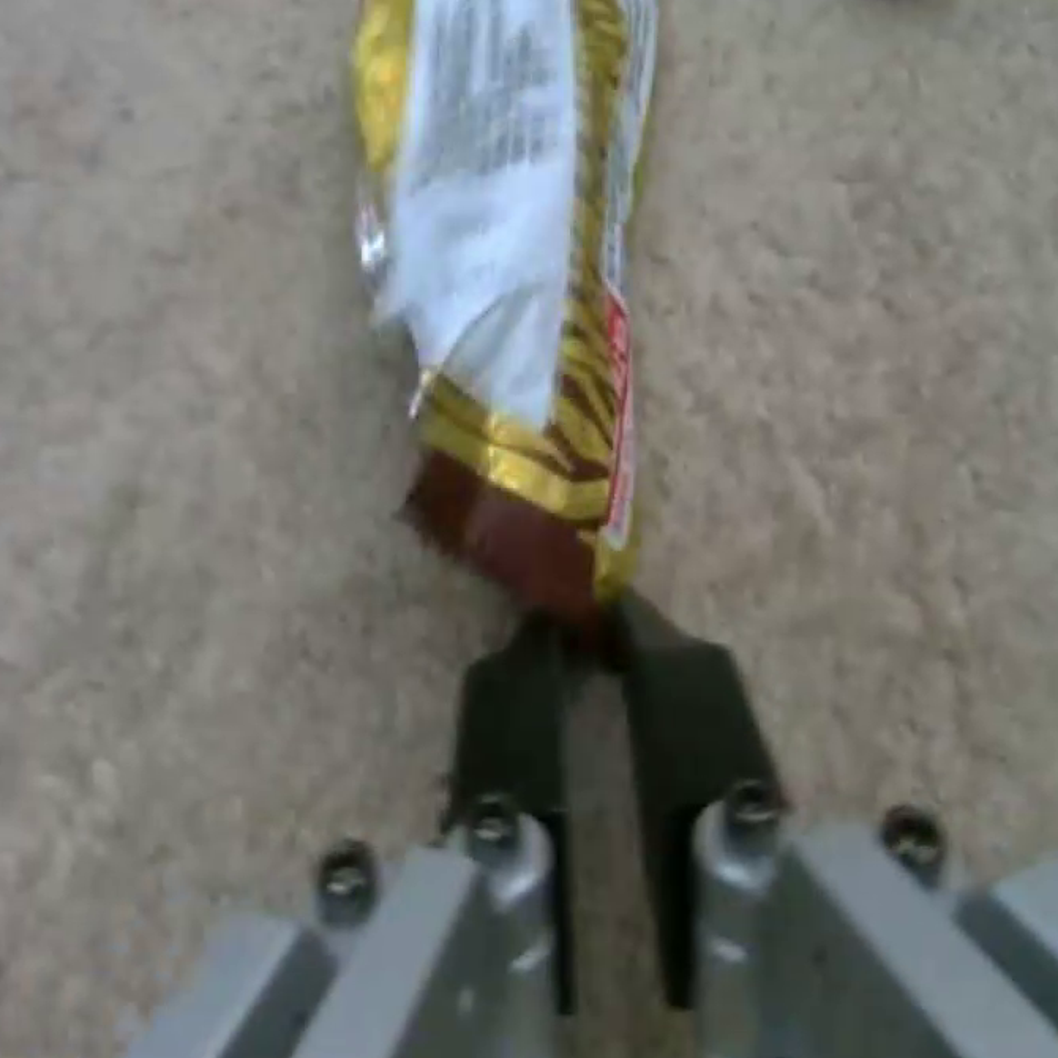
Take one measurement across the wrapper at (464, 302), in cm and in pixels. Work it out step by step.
True span ≈ 4.4 cm
Edge pixels: (377, 299), (626, 309)
Span in pixels = sqrt((626 - 377)^2 + (309 - 299)^2) = 249 px
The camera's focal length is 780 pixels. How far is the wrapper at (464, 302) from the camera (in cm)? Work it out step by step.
Distance = focal length * true span / span in pixels = 780 * 4.4 / 249 = 13.8 cm
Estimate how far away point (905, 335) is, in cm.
14.5
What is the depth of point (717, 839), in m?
0.090
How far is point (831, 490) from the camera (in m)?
0.138
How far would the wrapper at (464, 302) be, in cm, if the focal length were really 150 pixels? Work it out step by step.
Distance = focal length * true span / span in pixels = 150 * 4.4 / 249 = 2.7 cm
